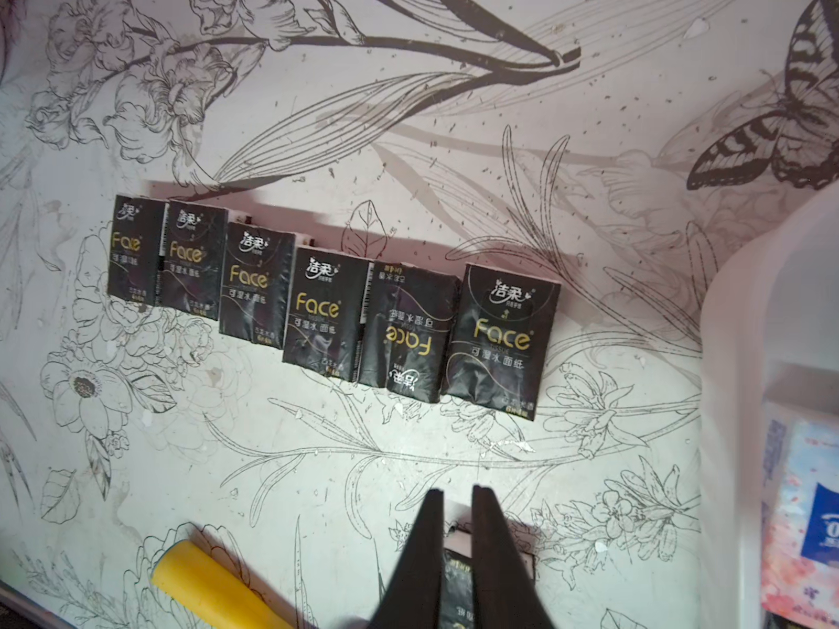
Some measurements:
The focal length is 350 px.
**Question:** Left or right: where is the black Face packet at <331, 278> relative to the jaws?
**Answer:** Left, as far as I can tell.

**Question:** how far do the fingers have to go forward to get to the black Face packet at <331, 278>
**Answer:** 0.113 m forward.

